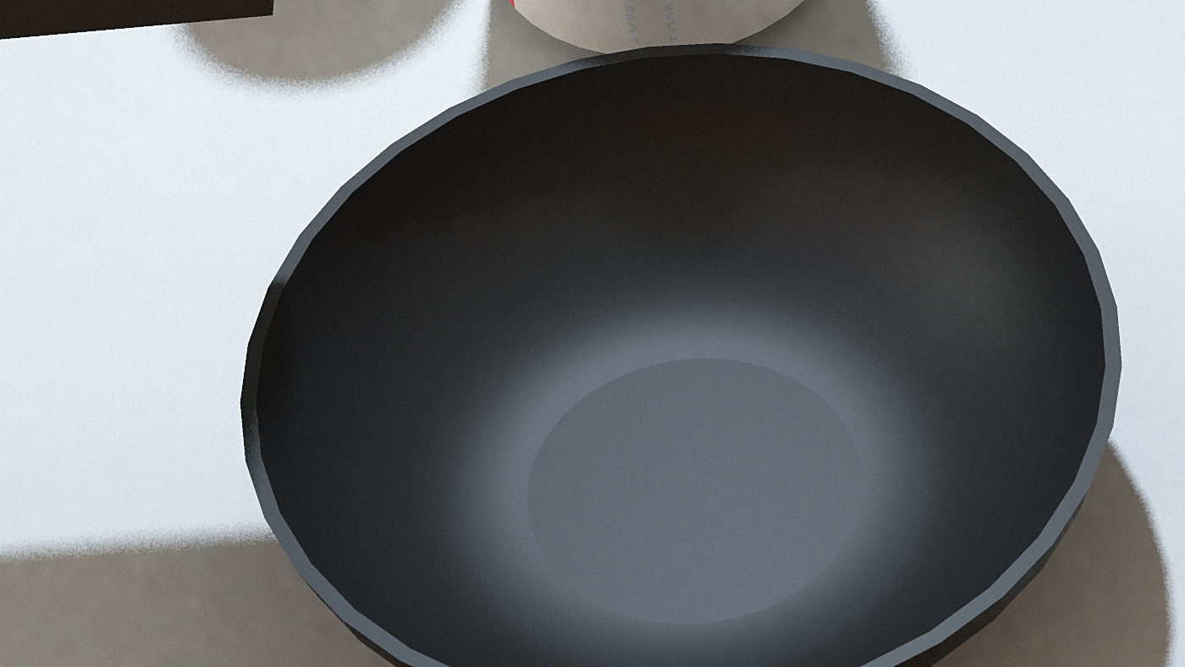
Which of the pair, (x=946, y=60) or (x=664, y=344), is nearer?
(x=664, y=344)

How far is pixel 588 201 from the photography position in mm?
699

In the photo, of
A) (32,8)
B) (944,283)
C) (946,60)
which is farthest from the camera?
(946,60)

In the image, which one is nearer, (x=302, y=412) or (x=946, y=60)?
(x=302, y=412)

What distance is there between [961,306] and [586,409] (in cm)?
7.7

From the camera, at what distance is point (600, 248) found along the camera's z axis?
0.699 m

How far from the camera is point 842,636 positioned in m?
0.638

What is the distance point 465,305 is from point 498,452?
3.3 cm

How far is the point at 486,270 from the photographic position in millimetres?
693

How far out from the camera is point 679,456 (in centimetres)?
67.3

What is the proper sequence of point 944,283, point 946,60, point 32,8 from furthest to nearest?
point 946,60 → point 944,283 → point 32,8

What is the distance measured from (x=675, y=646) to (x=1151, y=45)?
0.186 meters

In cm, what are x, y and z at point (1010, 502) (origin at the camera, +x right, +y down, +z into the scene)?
(7.8, 3.2, 64.1)

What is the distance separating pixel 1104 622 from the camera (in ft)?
2.103

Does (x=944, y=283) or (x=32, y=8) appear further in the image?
(x=944, y=283)

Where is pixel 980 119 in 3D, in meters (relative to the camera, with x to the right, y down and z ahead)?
(0.076, -0.042, 0.668)

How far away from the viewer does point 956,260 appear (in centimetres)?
67.6

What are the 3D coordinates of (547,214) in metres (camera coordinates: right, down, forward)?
(-0.009, -0.024, 0.697)

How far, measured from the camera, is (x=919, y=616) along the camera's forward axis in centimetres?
63.1

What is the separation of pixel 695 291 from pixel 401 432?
0.227 ft

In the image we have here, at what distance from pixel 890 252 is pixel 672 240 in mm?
46

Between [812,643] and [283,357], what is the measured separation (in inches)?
4.54

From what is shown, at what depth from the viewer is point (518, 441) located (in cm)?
67.9
